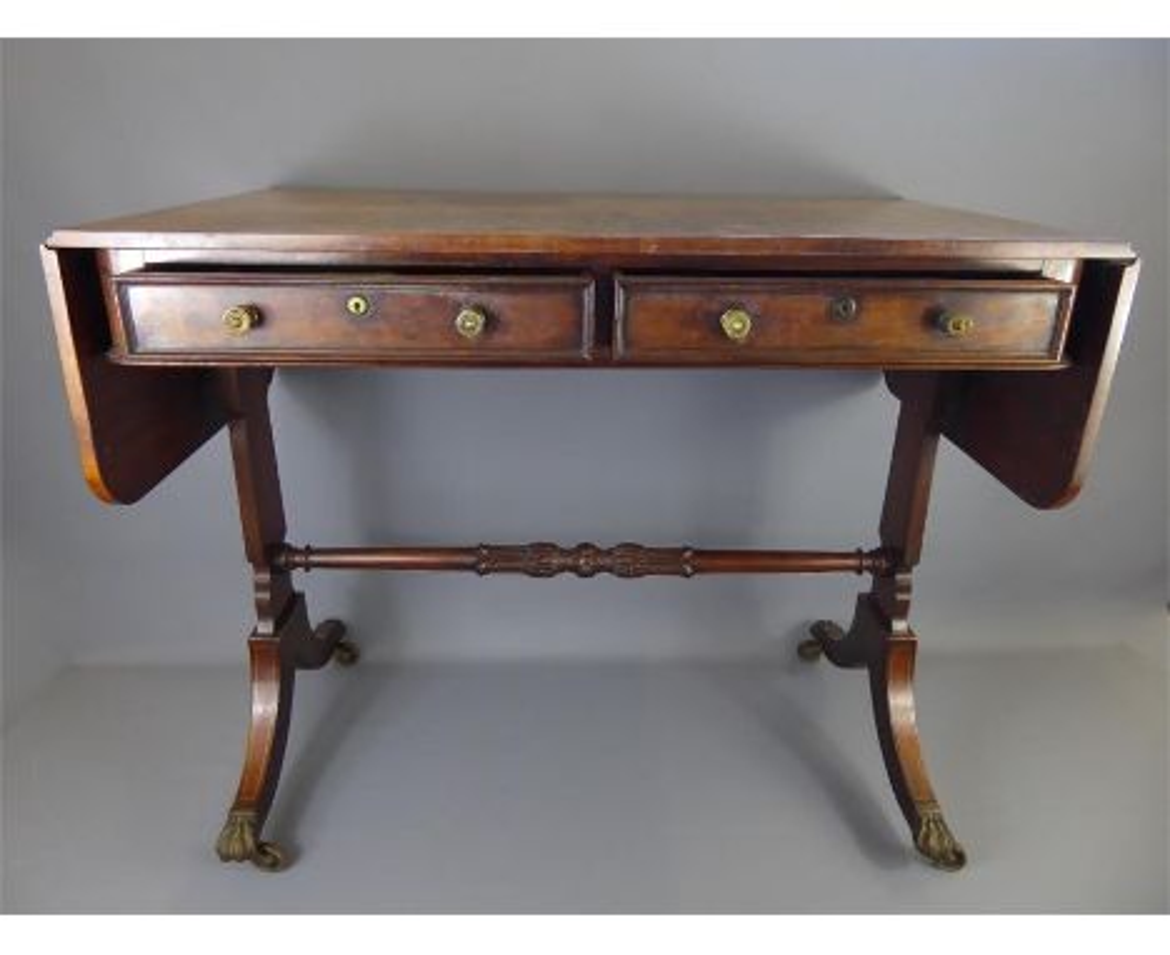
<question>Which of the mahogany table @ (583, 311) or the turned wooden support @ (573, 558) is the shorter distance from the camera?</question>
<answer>the mahogany table</answer>
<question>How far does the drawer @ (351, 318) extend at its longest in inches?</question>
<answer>about 16.7 in</answer>
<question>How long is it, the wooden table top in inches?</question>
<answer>about 39.2 in</answer>
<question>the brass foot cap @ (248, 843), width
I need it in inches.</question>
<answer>about 1.8 in</answer>
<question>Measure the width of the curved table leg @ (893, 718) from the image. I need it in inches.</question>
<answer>about 2.0 in</answer>
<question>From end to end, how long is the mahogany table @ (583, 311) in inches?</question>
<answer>about 37.6 in</answer>
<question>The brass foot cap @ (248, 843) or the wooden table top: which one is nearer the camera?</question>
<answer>the wooden table top</answer>
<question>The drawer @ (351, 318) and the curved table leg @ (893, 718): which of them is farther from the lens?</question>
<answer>the curved table leg</answer>
